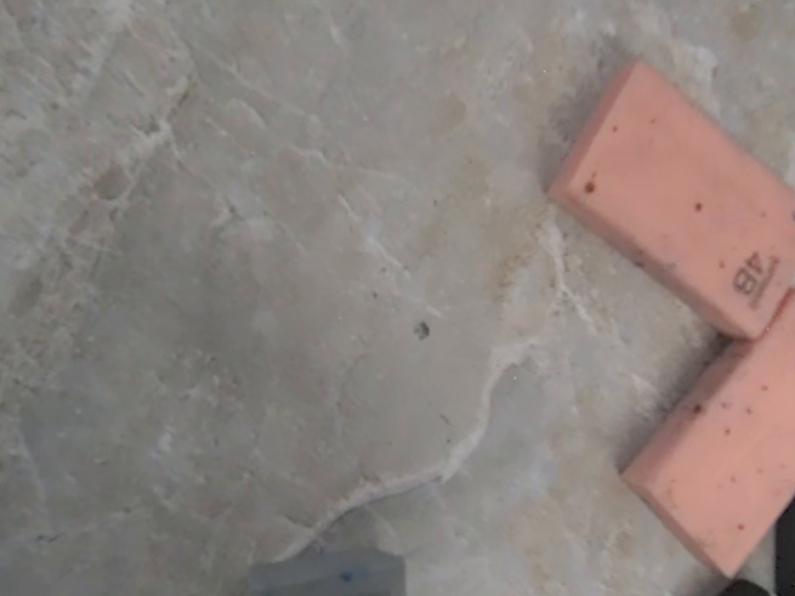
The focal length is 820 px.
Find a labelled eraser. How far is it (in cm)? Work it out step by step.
Location: (663, 186)
Edges: (588, 122), (790, 281)
Span in pixels = √((790 − 588)² + (281 − 122)²) = 257 px
Physical span ≈ 4.5 cm
Distance from the camera = focal length × physical span / span in pixels = 820 × 4.5 / 257 = 14.4 cm
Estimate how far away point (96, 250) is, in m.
0.12
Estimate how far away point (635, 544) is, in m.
0.15
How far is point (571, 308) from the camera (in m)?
0.14
